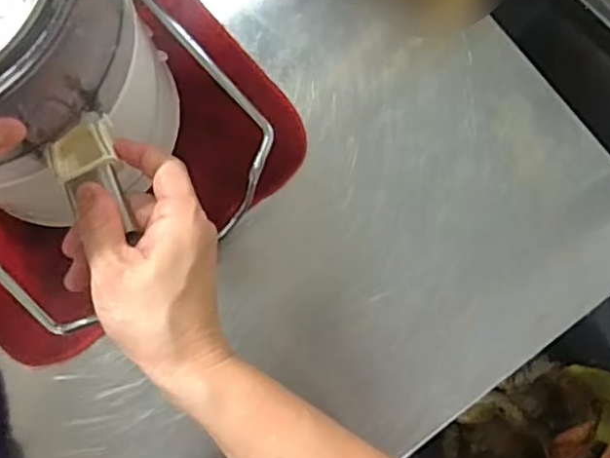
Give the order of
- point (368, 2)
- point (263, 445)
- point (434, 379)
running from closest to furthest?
point (263, 445) < point (434, 379) < point (368, 2)

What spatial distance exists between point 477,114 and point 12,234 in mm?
394

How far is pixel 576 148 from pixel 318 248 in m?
0.226

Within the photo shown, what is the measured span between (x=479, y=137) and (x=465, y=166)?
0.027 m

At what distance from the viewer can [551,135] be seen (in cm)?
51.2

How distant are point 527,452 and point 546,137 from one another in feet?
2.017

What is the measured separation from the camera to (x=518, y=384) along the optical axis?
3.180ft

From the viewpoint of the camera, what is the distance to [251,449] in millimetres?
300

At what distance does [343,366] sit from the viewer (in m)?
0.492

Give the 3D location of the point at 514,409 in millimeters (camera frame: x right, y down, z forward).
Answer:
(316, 269, 970)

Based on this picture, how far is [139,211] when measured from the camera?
335 millimetres

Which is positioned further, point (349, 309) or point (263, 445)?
point (349, 309)

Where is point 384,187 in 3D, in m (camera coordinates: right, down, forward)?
(0.066, -0.036, 0.512)

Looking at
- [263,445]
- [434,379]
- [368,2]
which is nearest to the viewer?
[263,445]

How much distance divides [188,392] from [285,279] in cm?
20.5

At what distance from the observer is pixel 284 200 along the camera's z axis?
509mm

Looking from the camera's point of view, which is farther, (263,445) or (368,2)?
(368,2)

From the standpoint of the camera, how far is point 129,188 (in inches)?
13.55

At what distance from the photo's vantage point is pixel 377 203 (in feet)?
1.679

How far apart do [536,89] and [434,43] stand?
0.094m

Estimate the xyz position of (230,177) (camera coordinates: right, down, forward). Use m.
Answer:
(-0.059, -0.042, 0.492)

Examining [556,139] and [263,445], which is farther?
[556,139]

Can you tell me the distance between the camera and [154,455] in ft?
1.614
